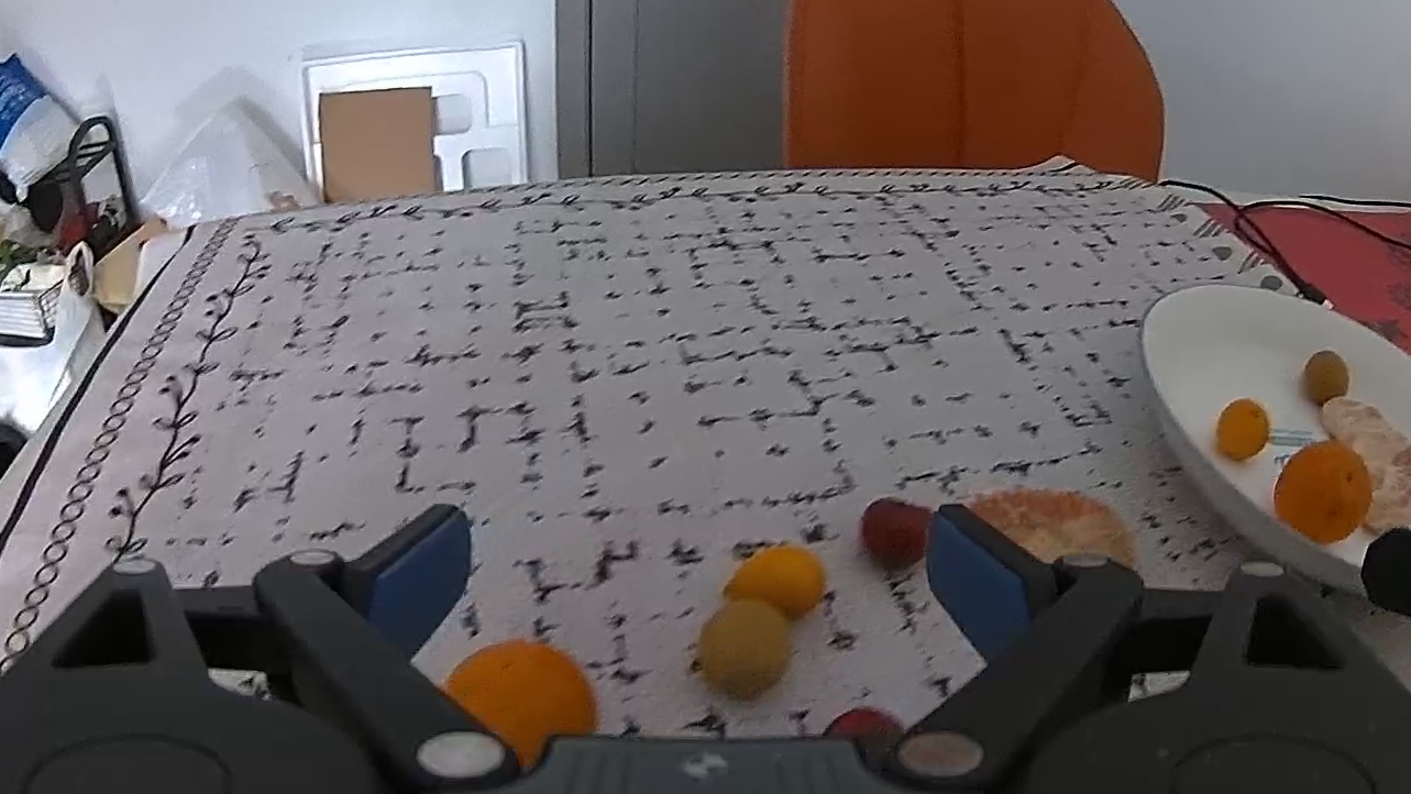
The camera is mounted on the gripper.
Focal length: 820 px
Operator: Is the white ceramic plate nearer to the camera than the green-yellow fruit at (743,642), or the other way round?
Robot: the green-yellow fruit
Operator: Which object has the greater depth, the large orange at (524,692) or the red fruit at (896,528)?
Robot: the red fruit
